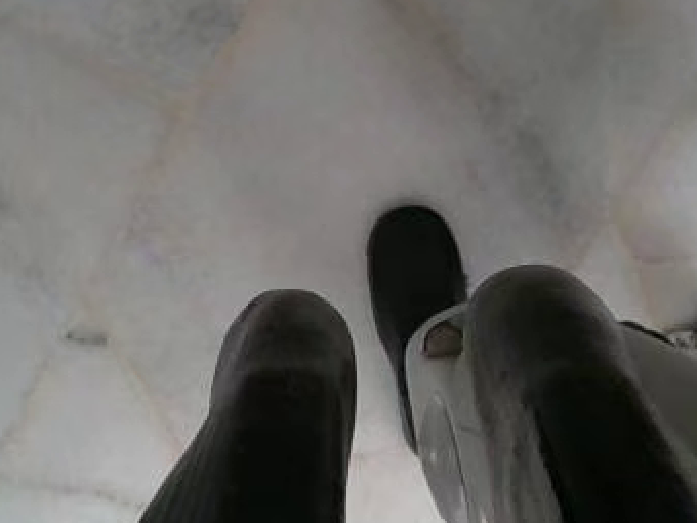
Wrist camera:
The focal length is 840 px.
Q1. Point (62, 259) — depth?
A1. 64.4 centimeters

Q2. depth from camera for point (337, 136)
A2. 63.0 centimeters

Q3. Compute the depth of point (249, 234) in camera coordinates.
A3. 63.9 centimeters

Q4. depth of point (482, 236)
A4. 63.8 centimeters

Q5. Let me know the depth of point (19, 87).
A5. 63.2 centimeters

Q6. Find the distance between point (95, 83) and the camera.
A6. 63.0 centimeters

